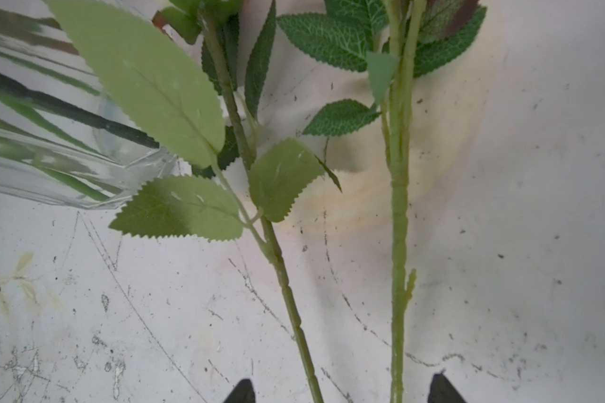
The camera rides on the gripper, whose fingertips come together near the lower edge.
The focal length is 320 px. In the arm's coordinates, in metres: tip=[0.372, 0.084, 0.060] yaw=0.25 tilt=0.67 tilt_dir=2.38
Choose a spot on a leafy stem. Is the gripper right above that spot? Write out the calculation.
Leafy stem: pixel (207, 23)
Spot straight below the gripper: (380, 350)
Error right in the image: about -0.072 m
Error up in the image: about 0.137 m
Image right, in the arm's axes = (cos(yaw), sin(yaw)) = (cos(0.25), sin(0.25)) = (0.969, 0.247)
Image up, in the arm's axes = (-sin(yaw), cos(yaw)) = (-0.247, 0.969)
Move = error right * image right + error up * image up = -0.072 * (0.969, 0.247) + 0.137 * (-0.247, 0.969) = (-0.104, 0.115) m
Target = tip + move = (0.372, 0.084) + (-0.104, 0.115) = (0.268, 0.199) m
Length of the move = sqrt((-0.104)^2 + 0.115^2) = 0.155 m
Lined up (within 0.02 m)? 0.155 >= 0.02, so no
